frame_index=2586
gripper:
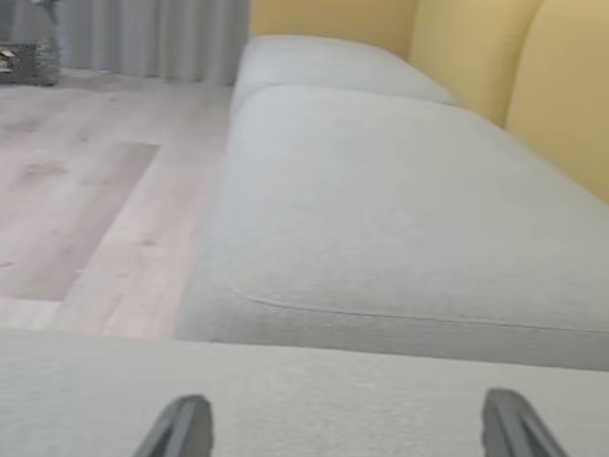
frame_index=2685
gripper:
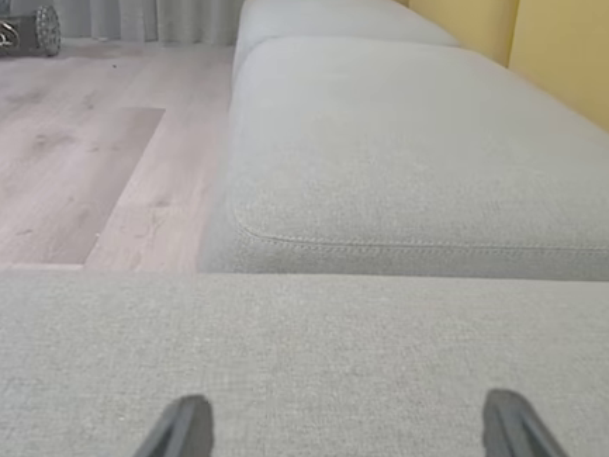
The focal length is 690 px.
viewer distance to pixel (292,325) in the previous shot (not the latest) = 57 centimetres
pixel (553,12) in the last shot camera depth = 138 centimetres
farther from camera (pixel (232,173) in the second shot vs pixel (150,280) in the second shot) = Pixel (232,173) in the second shot
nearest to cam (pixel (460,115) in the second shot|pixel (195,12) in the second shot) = Pixel (460,115) in the second shot
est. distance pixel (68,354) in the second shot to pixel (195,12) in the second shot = 357 centimetres
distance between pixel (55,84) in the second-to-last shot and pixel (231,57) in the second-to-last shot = 92 centimetres
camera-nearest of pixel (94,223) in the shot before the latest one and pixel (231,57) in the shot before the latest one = Pixel (94,223) in the shot before the latest one
